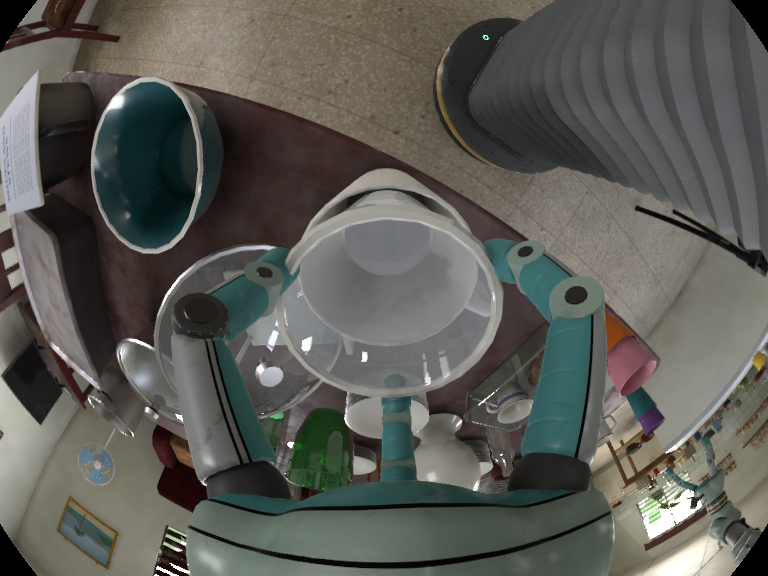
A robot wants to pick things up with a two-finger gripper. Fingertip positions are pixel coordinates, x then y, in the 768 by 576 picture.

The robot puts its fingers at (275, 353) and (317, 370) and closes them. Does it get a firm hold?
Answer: No

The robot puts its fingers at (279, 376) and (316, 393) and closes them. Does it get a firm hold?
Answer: No

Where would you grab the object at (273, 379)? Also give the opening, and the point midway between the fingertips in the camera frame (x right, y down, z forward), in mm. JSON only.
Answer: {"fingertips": [[254, 352], [295, 370]], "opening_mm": 51, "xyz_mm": [-124, 84, 285]}

